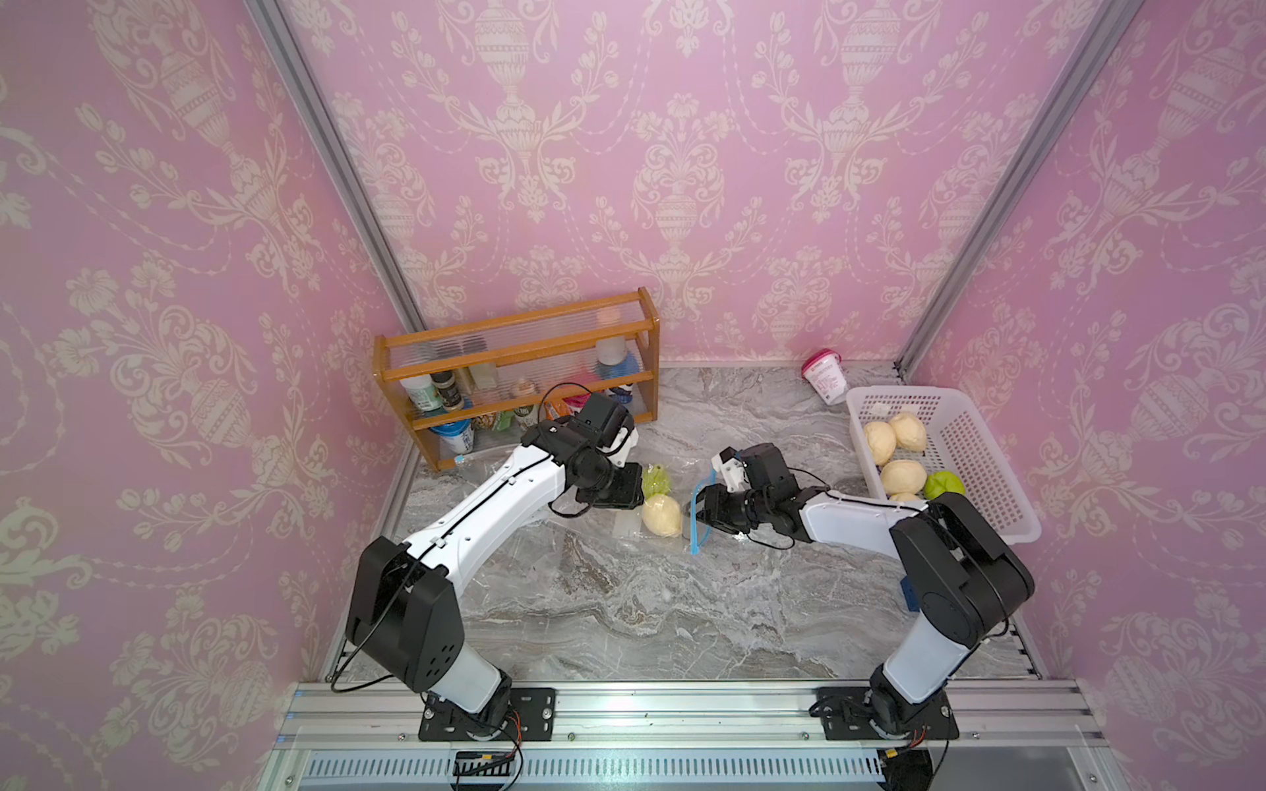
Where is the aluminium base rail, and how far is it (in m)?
(761, 726), 0.750 m
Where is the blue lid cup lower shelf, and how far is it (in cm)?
(458, 436), 97.8 cm
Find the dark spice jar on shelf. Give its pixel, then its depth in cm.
(444, 380), 88.3 cm
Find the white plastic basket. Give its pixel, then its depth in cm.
(958, 442), 102.9 cm
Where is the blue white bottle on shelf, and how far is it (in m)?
(614, 360), 1.018 m
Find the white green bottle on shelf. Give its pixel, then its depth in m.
(421, 391), 0.904 m
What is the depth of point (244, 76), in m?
0.68
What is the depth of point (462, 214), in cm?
95.5
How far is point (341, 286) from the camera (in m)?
0.90
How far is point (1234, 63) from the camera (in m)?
0.57
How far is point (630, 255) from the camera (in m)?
1.02
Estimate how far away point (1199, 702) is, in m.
0.61
